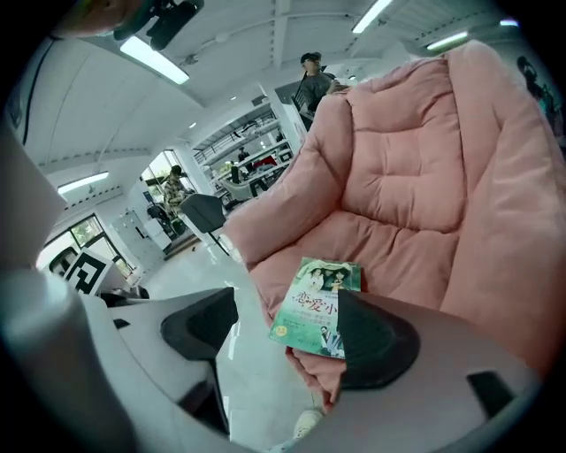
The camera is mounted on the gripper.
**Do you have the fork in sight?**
no

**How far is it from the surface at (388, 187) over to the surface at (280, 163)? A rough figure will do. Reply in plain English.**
The surface at (388, 187) and the surface at (280, 163) are 269 centimeters apart.

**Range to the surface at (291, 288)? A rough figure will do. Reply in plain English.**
Along the camera's viewing axis, the surface at (291, 288) is 28 centimeters out.

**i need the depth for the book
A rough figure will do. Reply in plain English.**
In camera coordinates, the book has a depth of 24 centimeters.

